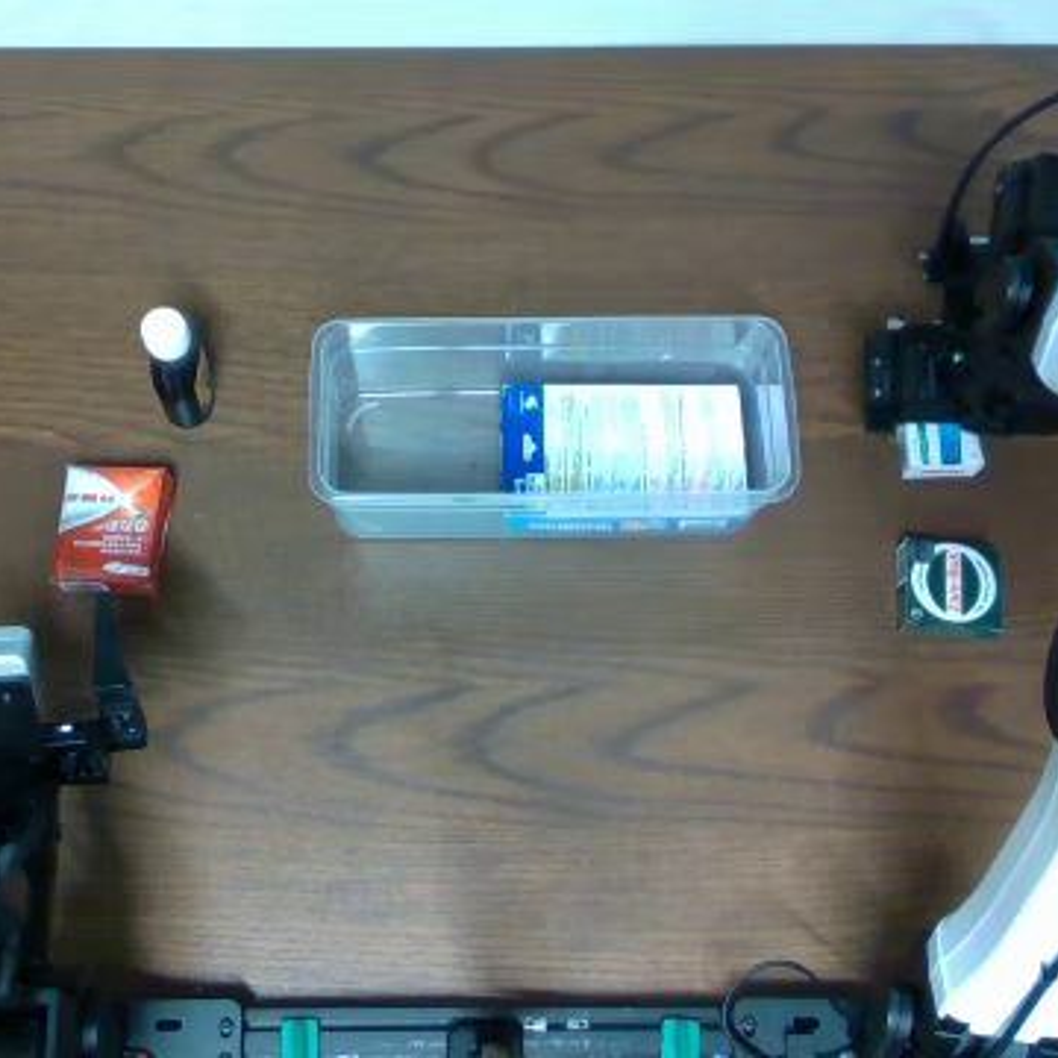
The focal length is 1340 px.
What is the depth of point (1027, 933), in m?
0.62
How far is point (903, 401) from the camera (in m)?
0.86
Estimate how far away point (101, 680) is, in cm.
70.7
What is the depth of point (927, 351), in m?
0.87
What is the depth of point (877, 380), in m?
0.89
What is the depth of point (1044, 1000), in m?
0.64
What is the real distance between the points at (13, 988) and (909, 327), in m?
0.66
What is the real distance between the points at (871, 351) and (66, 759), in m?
0.57
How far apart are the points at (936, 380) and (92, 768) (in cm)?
57.5
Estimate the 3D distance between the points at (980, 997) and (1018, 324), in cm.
34.3
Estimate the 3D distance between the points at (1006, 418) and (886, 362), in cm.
8.3
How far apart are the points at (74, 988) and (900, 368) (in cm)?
62.3
